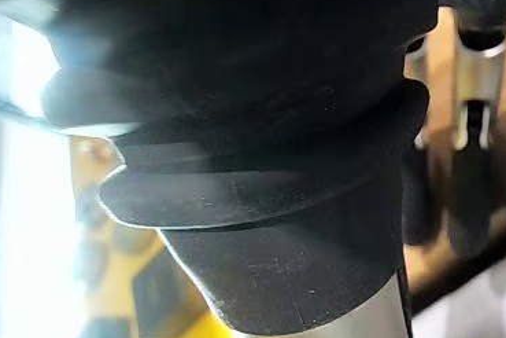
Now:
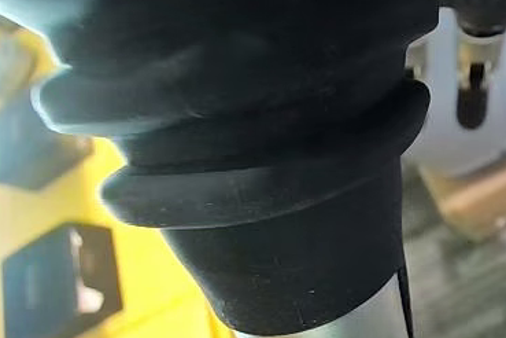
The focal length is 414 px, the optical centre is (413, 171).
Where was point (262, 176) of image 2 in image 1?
on the gripper
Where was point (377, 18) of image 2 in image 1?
on the gripper
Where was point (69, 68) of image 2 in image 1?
on the gripper
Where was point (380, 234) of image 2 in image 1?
on the gripper
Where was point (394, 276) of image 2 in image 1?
on the gripper
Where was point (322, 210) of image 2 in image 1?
on the gripper
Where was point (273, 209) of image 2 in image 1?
on the gripper
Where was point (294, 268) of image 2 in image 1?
on the gripper
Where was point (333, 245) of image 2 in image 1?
on the gripper
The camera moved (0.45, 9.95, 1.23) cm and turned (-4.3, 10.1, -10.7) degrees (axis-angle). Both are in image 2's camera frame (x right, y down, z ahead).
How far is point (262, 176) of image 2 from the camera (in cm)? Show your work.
Match in image 1: it moves with the camera, so can't triangulate
Depth ≈ 5.9 cm
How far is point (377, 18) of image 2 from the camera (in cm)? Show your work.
Match in image 1: it moves with the camera, so can't triangulate
Depth ≈ 6.1 cm
